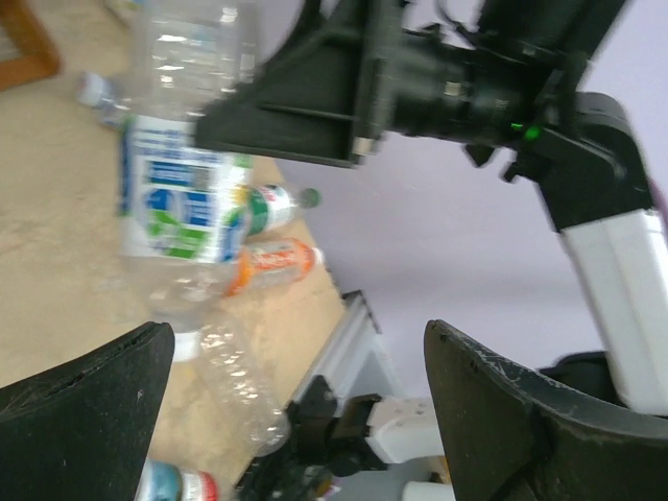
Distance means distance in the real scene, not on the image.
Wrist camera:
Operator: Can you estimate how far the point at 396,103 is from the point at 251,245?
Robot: 34.5 centimeters.
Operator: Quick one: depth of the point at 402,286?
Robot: 80.5 centimeters.
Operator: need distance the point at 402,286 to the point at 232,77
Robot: 62.8 centimeters.
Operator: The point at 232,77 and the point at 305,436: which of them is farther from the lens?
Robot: The point at 305,436.
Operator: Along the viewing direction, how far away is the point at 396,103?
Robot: 25.5 centimeters.
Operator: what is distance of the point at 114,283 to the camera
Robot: 45.2 centimeters.
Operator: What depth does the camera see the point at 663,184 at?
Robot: 56.8 centimeters.
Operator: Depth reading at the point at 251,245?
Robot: 56.1 centimeters.
